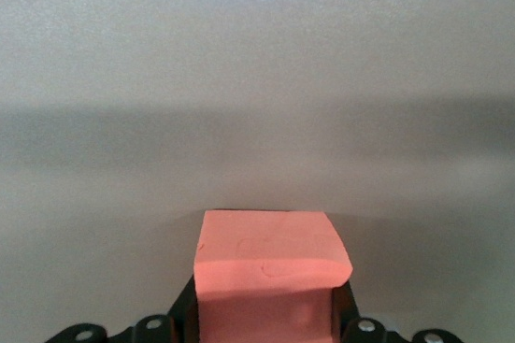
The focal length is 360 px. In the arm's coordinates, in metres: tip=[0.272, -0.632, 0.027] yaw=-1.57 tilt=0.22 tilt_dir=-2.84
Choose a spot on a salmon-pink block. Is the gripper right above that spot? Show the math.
Salmon-pink block: pixel (267, 299)
Going straight down, the gripper lands at: (269, 303)
Error right in the picture: about -0.001 m
Error up in the picture: about 0.019 m
Picture right, in the arm's axes = (cos(yaw), sin(yaw)) = (cos(-1.57), sin(-1.57)) = (0.001, -1.000)
Picture up, in the arm's axes = (-sin(yaw), cos(yaw)) = (1.000, 0.001)
Move = error right * picture right + error up * picture up = -0.001 * (0.001, -1.000) + 0.019 * (1.000, 0.001) = (0.019, 0.001) m
New position = tip + move = (0.272, -0.632) + (0.019, 0.001) = (0.291, -0.631) m
Length of the move = sqrt(0.019^2 + 0.001^2) = 0.019 m
Lined up (within 0.02 m)? 0.019 < 0.02, so yes
